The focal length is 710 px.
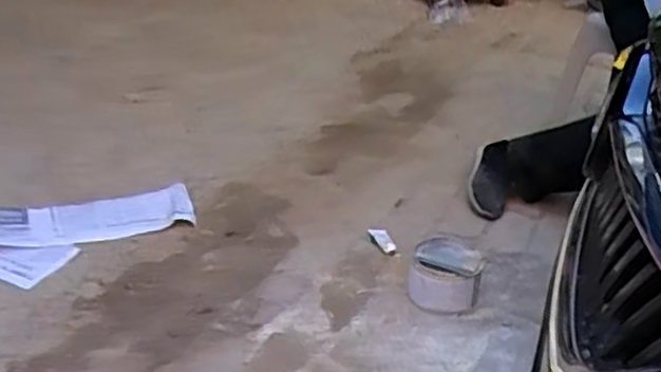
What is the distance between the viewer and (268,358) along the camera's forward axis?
1341mm

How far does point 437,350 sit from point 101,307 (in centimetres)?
69.5

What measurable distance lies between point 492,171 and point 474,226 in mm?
153

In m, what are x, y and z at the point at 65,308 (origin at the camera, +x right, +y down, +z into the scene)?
(-0.541, 0.250, 1.446)

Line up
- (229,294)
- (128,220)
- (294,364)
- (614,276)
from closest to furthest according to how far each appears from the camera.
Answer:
(614,276) < (294,364) < (229,294) < (128,220)

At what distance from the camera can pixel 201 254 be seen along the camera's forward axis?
164.5cm

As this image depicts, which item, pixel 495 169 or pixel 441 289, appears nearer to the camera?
pixel 441 289

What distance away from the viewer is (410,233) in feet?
5.79

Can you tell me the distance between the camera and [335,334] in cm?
141.6

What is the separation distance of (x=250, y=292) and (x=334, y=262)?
20.1cm

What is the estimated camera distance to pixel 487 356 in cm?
136.5

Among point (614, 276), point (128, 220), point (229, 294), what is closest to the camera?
point (614, 276)

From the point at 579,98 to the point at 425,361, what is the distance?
889 millimetres

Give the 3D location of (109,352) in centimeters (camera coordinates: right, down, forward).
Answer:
(-42.8, 32.2, 136.8)

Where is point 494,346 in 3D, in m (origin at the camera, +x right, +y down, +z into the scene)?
(0.325, 0.316, 1.397)

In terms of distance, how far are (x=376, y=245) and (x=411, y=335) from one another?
31.8cm

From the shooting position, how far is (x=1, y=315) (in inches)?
55.62

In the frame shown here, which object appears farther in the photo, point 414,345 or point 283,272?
point 283,272

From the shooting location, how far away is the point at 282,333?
1.41 meters

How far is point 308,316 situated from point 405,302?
0.678ft

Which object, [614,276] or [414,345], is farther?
[414,345]

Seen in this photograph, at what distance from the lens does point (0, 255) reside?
1.58 meters

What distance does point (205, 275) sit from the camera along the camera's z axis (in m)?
1.59
